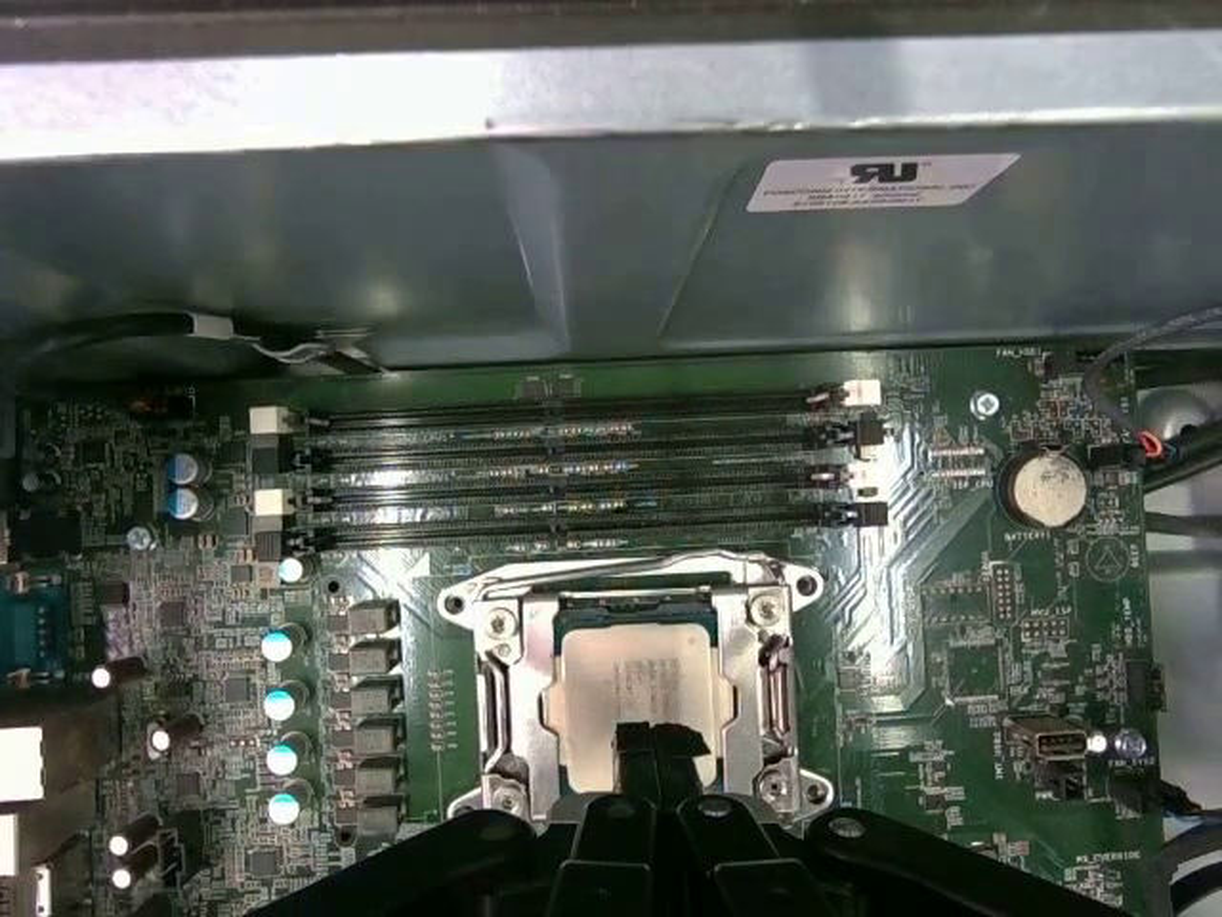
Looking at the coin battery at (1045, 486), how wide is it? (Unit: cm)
2.4 centimetres
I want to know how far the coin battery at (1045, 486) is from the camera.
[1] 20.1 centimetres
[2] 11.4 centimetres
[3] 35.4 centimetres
1
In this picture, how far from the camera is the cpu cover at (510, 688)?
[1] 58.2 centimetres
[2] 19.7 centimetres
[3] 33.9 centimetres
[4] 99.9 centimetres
2
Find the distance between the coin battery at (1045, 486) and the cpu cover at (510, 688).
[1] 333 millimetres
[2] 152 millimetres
2
